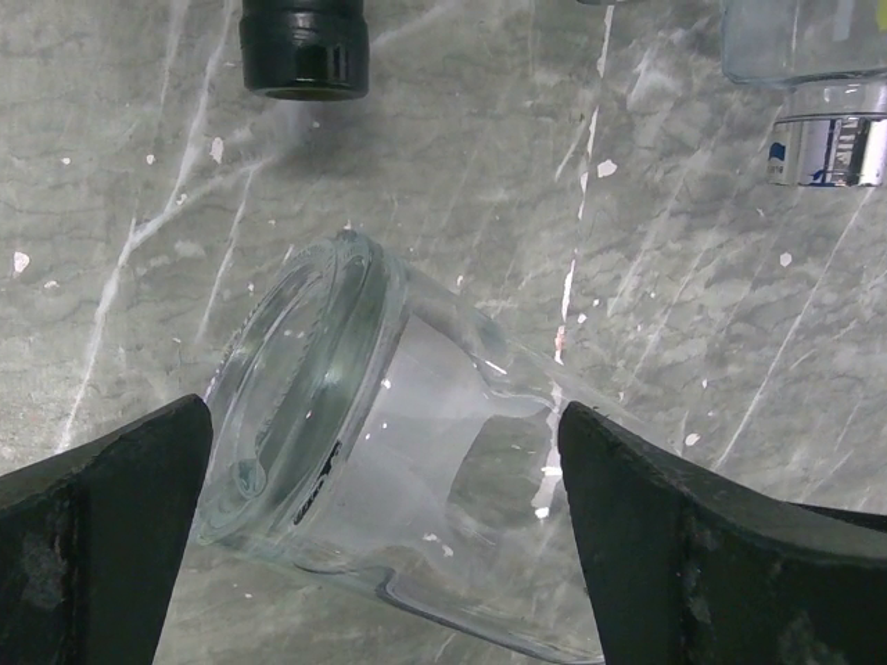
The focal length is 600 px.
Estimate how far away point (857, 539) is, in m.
0.07
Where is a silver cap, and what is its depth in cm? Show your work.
Location: (826, 151)
Opposite edges: (832, 118), (832, 186)
Apparent span = 186 - 118 = 68 px
Actual span ≈ 2.2 cm
Distance = focal length * actual span / apparent span = 600 * 2.2 / 68 = 19.4 cm
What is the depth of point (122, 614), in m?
0.10
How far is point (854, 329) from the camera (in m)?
0.31
